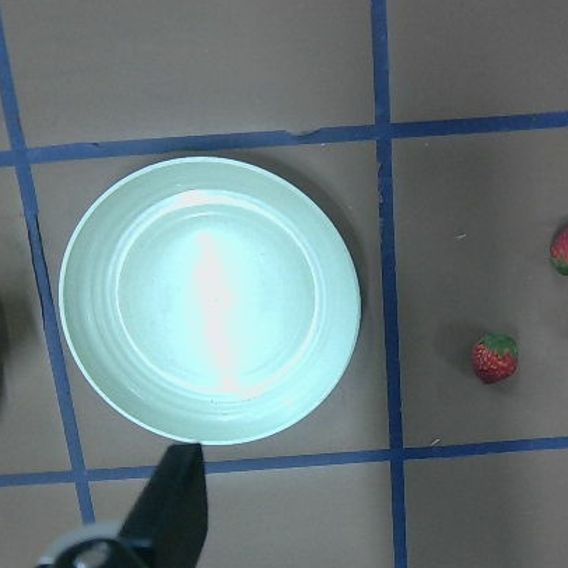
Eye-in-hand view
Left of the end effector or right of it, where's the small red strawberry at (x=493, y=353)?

Right for the small red strawberry at (x=493, y=353).

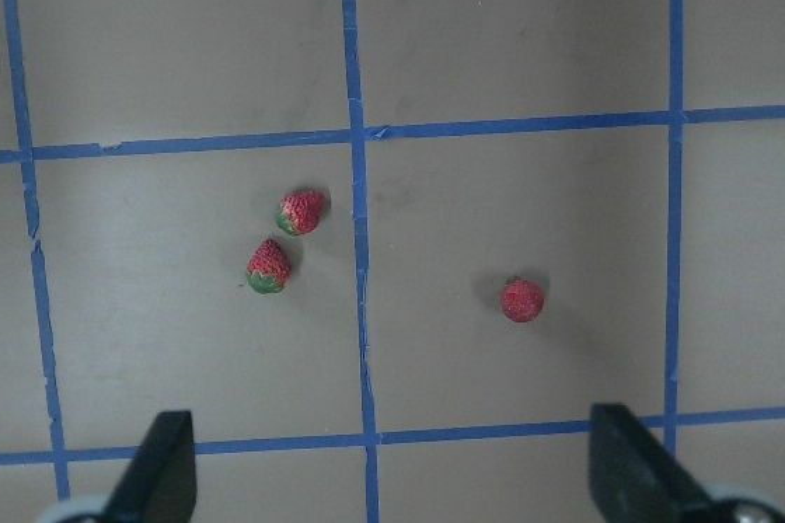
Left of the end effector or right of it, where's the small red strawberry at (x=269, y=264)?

Left for the small red strawberry at (x=269, y=264).

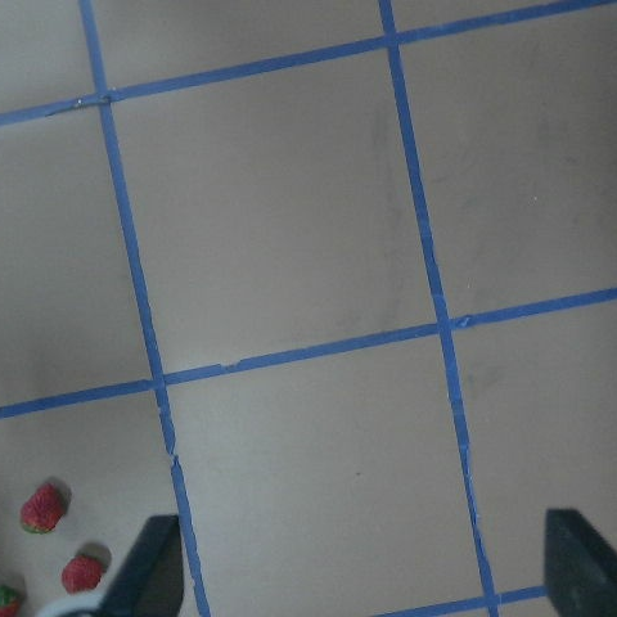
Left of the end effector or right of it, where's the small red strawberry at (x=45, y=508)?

Left for the small red strawberry at (x=45, y=508).

